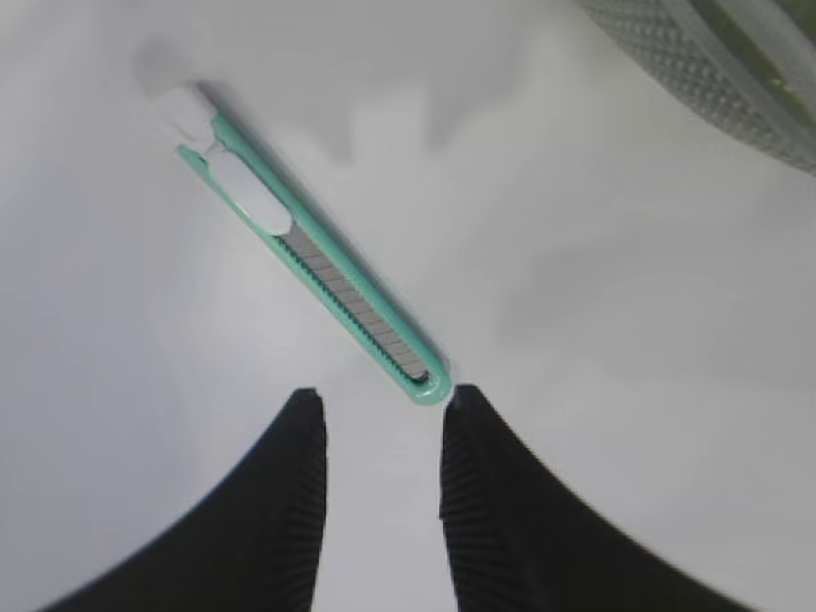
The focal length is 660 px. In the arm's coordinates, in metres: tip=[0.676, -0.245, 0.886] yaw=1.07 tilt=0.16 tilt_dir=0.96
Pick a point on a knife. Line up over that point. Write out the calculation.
Knife: pixel (311, 258)
Spot straight below the gripper: (333, 235)
Gap right in the image ≈ -0.007 m
Gap up in the image ≈ -0.006 m
Image right, in the arm's axes = (cos(yaw), sin(yaw)) = (cos(1.07), sin(1.07)) = (0.480, 0.877)
Image up, in the arm's axes = (-sin(yaw), cos(yaw)) = (-0.877, 0.480)
Move = gap right * image right + gap up * image up = -0.007 * (0.480, 0.877) + (-0.006) * (-0.877, 0.480) = (0.002, -0.009) m
Goal = tip + move = (0.676, -0.245) + (0.002, -0.009) = (0.678, -0.254) m
Distance to move = sqrt(0.002^2 + (-0.009)^2) = 0.009 m
Lined up before moving (within 0.02 m)? 0.009 < 0.02, so yes
